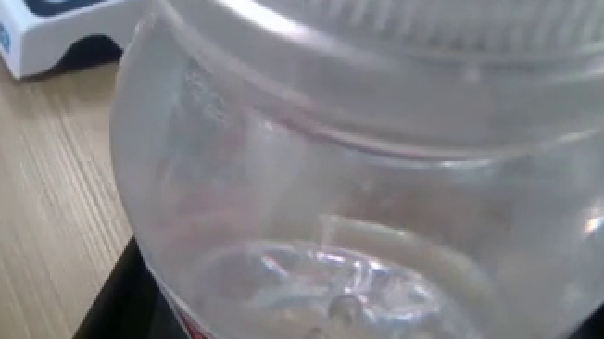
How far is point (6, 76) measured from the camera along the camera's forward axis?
1.470 feet

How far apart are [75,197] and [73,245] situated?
37mm

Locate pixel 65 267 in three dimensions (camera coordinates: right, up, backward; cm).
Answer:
(-15.3, -6.4, -38.5)

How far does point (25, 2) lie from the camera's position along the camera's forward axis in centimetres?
41.9

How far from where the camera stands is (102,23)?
44.0cm

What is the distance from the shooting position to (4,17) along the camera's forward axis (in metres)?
0.426

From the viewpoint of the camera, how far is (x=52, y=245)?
0.390 meters

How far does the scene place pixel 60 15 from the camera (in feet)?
1.368

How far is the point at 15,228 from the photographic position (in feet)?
1.272

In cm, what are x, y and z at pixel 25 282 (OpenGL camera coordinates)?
(-17.4, -7.1, -37.0)

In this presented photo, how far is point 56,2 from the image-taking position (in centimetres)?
42.6

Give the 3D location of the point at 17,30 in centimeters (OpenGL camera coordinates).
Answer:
(-19.3, 9.4, -41.4)

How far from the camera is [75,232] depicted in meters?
0.401
